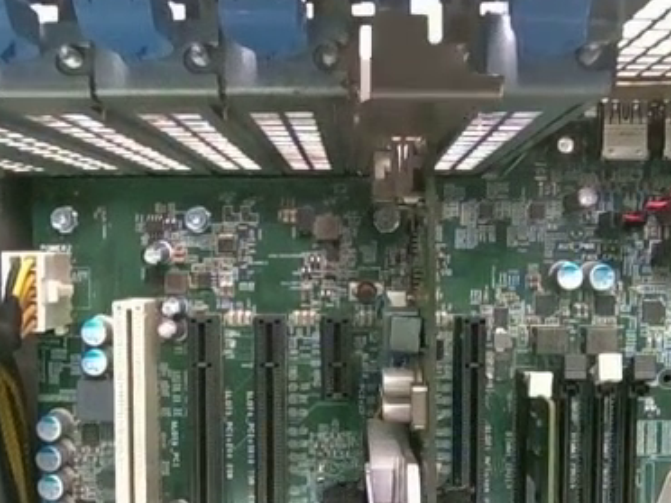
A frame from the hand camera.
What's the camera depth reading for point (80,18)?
4.1 inches

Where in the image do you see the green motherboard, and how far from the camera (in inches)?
(652,278), 8.5 inches

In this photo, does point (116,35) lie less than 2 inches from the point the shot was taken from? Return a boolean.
False

